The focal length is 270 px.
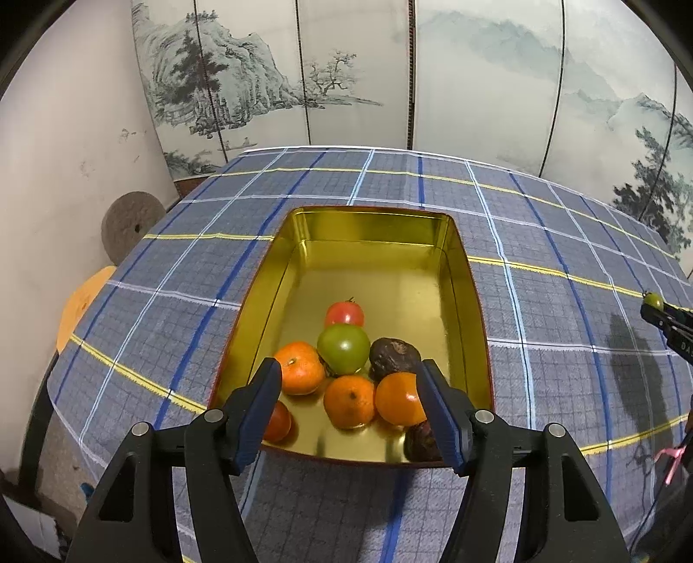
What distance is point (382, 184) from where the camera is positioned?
409 mm

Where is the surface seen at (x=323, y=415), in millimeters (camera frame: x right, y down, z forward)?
(-18, 91, 182)

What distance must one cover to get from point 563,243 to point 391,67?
2.438 feet

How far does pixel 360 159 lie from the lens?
0.488 m

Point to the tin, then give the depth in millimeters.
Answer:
(455,243), 244 millimeters

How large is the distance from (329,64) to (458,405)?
110.5 centimetres

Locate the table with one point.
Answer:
[542,355]

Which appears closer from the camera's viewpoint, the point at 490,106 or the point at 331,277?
the point at 331,277

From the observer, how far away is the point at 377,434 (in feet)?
0.561

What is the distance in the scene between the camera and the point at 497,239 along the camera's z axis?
0.308 metres

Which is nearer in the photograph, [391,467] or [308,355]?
[391,467]

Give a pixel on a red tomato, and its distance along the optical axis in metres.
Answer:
(344, 313), 0.207 metres

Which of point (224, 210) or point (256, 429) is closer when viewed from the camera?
point (256, 429)

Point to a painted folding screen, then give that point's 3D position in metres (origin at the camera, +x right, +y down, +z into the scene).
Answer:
(303,78), at (-0.179, -0.886, 0.825)

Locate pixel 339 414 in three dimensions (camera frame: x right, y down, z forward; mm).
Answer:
(-5, 79, 160)

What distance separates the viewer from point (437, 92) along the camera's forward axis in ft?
2.051

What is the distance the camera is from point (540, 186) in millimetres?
434

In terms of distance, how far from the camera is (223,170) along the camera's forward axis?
0.513m

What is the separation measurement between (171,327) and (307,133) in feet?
3.562

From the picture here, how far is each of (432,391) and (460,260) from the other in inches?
6.59

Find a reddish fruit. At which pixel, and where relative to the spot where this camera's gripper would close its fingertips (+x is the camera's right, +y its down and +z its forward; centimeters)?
[277, 421], offset (-4.6, 5.0, 2.7)

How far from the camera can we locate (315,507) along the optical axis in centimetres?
13.6
